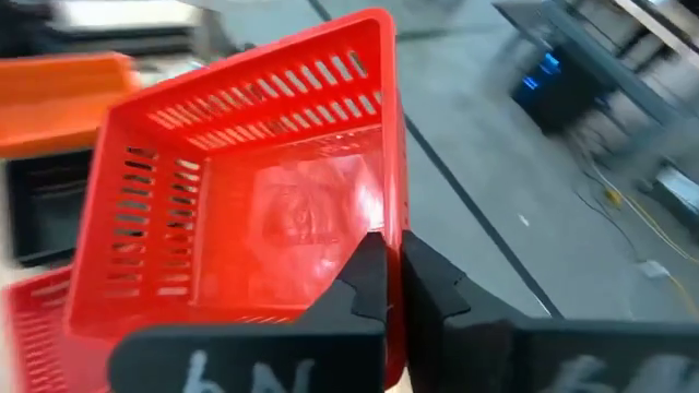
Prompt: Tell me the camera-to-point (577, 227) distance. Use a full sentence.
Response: In camera coordinates, point (577, 227) has a depth of 227.9 cm.

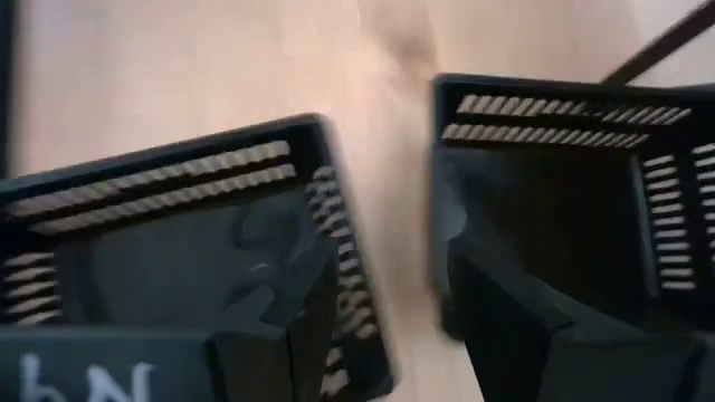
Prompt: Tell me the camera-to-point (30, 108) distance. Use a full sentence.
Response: In camera coordinates, point (30, 108) has a depth of 18.5 cm.

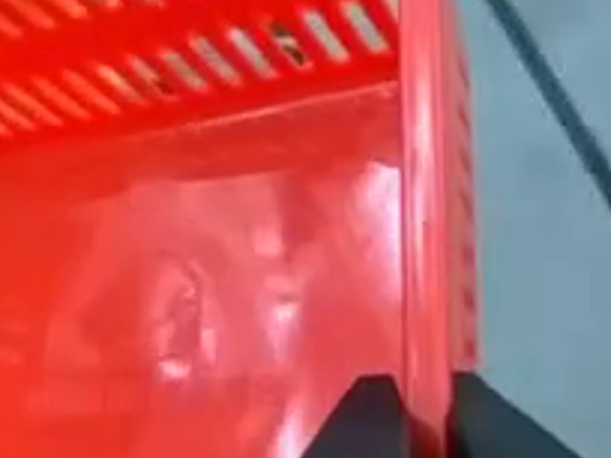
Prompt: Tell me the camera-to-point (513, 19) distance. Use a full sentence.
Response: In camera coordinates, point (513, 19) has a depth of 247.5 cm.

